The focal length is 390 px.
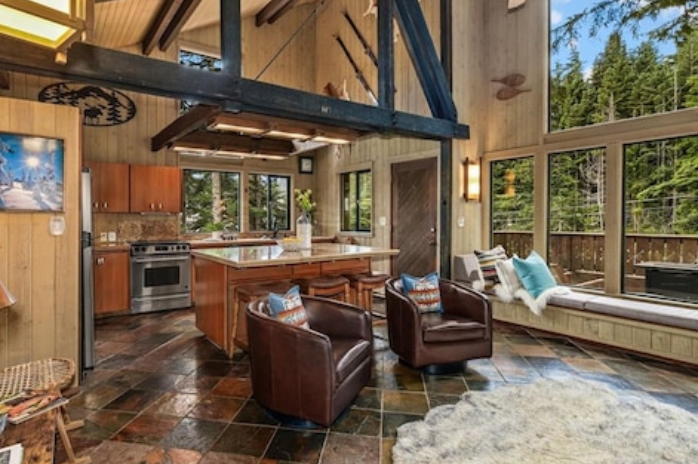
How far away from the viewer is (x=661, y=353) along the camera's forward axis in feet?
13.6

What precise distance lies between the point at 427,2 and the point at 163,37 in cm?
409

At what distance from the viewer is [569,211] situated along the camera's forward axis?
5.49 metres

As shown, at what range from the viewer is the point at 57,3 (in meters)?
1.45

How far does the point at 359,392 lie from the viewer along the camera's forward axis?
302 centimetres

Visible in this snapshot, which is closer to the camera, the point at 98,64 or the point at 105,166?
the point at 98,64

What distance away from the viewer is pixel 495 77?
606 cm

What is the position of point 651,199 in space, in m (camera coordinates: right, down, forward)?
(3.39, -0.38, 4.79)

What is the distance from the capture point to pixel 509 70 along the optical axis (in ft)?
19.3

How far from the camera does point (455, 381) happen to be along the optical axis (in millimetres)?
3468

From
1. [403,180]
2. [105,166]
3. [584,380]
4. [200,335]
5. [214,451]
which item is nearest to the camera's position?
[214,451]

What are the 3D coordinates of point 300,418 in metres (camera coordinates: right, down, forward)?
(-0.34, 1.23, 2.63)

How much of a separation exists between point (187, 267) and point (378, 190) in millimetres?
3518

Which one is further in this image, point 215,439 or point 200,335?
point 200,335

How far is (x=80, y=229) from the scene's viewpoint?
2950 mm

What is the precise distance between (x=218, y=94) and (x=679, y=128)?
4.73m

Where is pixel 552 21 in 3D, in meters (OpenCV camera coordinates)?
(2.73, -2.87, 5.54)

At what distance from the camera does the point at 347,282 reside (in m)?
4.24

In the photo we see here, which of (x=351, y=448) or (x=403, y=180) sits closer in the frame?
(x=351, y=448)

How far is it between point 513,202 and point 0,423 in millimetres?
6031

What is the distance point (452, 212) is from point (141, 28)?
513 cm

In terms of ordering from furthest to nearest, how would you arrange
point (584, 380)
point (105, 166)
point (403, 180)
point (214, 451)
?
point (403, 180), point (105, 166), point (584, 380), point (214, 451)

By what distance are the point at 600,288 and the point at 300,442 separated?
439 centimetres
